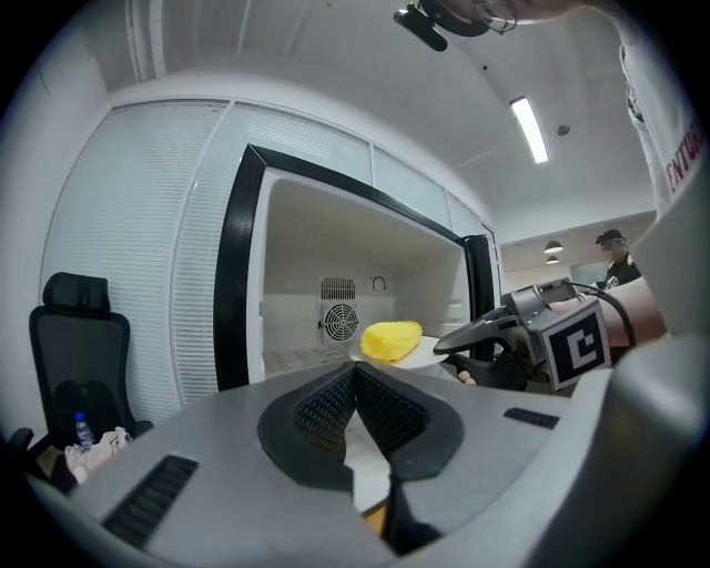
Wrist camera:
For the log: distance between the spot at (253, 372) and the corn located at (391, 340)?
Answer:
Roughly 5.8 inches.
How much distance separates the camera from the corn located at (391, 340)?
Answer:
Roughly 7.4 inches.
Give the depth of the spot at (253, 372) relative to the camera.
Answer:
Roughly 3.5 inches.
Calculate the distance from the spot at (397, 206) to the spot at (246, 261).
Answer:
Roughly 6.8 inches.
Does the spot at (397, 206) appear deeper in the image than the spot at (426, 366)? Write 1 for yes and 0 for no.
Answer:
1
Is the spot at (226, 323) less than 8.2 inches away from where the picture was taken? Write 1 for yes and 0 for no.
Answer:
1
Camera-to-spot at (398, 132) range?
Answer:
Roughly 54.9 inches.
